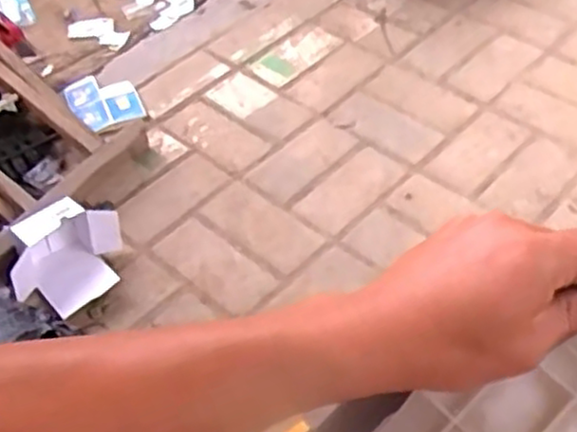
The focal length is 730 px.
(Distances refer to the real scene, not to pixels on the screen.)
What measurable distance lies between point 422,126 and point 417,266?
0.904m

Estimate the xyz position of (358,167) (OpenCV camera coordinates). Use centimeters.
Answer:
(11.0, -7.6, 116.5)

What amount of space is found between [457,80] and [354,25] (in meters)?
0.238

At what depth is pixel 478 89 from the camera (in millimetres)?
1270

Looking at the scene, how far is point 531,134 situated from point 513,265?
3.083 ft

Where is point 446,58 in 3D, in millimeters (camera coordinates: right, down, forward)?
(276, -276, 1310)

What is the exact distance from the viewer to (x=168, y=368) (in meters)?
0.310

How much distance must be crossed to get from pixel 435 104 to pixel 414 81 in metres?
0.065

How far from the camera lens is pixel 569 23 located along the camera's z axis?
1378mm

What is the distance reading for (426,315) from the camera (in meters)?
0.312

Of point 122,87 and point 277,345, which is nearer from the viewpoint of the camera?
point 277,345

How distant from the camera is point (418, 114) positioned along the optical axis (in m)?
1.233

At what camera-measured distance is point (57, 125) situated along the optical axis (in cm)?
115.4

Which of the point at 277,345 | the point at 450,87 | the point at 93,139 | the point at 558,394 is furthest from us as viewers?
the point at 450,87

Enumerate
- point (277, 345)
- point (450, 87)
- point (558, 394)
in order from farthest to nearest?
point (450, 87) → point (558, 394) → point (277, 345)

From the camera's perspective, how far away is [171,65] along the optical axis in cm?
134.1

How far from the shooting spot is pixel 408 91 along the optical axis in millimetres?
1267

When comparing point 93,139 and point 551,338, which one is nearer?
point 551,338

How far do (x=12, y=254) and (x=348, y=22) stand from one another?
766 mm

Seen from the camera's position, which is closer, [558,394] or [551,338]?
[551,338]

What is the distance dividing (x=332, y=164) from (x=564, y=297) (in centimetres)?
84.2

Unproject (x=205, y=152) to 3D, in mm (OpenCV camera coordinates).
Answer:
(-135, -103, 1188)

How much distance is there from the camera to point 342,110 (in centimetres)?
124.2
